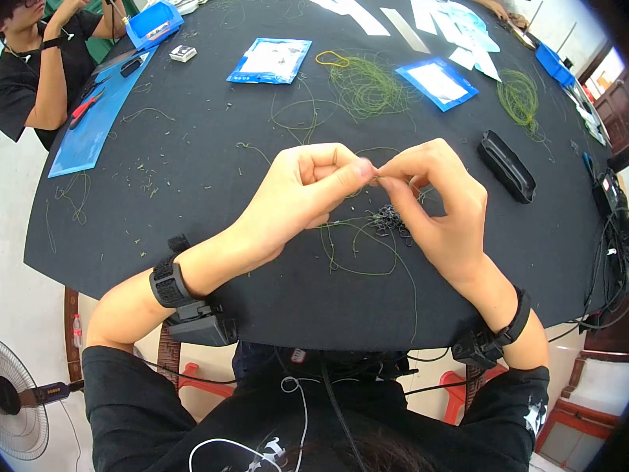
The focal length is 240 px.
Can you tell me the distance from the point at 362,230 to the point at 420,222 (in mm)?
85

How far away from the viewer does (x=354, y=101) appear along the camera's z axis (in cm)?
27.6

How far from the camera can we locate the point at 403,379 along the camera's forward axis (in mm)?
885

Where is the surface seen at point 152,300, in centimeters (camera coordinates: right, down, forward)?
(-14.2, 5.7, 17.2)

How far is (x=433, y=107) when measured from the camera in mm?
279

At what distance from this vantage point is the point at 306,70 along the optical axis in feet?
0.960

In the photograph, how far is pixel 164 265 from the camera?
16.5 centimetres

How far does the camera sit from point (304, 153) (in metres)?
0.172

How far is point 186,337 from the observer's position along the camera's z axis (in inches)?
7.35

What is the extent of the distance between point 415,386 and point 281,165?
1.162 m

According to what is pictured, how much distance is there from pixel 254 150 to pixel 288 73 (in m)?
0.139

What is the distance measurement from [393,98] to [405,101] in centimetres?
1.8

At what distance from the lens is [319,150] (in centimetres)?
17.4

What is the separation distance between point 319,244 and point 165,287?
150mm

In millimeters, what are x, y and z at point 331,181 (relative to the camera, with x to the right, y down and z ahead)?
(12, -36, 156)

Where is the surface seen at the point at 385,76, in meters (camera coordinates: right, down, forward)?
(0.109, -0.234, 0.288)

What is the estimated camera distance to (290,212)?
0.495ft
